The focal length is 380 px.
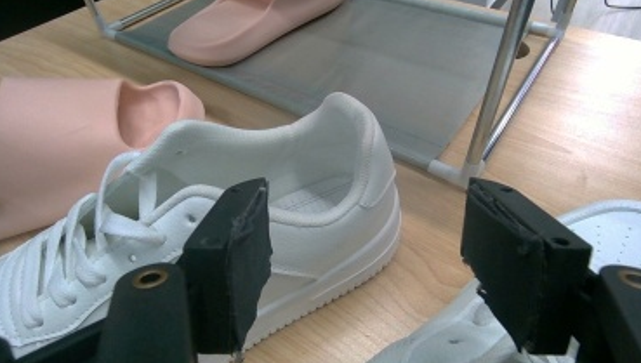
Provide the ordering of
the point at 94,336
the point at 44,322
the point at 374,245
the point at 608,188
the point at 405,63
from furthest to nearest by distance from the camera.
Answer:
the point at 405,63
the point at 608,188
the point at 374,245
the point at 44,322
the point at 94,336

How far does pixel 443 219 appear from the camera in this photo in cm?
26.2

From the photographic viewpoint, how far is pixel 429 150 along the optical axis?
30.4cm

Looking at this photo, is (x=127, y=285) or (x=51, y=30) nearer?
(x=127, y=285)

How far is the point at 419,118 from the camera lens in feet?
1.08

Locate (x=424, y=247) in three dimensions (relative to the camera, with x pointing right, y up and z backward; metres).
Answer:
(0.070, -0.044, -0.249)

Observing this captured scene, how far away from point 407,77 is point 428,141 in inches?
3.72

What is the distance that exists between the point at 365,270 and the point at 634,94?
312 millimetres

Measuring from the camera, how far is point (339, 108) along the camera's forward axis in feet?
0.67

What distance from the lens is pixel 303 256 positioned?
0.18 meters

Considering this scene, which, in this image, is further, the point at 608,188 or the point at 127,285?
the point at 608,188

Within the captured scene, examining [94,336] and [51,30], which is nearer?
[94,336]

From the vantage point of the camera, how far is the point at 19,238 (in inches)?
11.16

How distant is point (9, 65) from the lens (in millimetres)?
461

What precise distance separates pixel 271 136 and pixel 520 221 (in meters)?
0.17

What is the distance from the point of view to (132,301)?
6.2cm

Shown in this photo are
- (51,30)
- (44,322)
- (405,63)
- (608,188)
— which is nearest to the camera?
(44,322)

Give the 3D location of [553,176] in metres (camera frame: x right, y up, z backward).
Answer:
(0.177, 0.004, -0.279)

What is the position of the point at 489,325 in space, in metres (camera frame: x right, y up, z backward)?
(0.054, -0.046, -0.118)

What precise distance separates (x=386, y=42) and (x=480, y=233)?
1.226ft

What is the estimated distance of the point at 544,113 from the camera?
1.069 feet

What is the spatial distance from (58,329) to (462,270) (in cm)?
21.5

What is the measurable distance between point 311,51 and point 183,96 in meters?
0.17
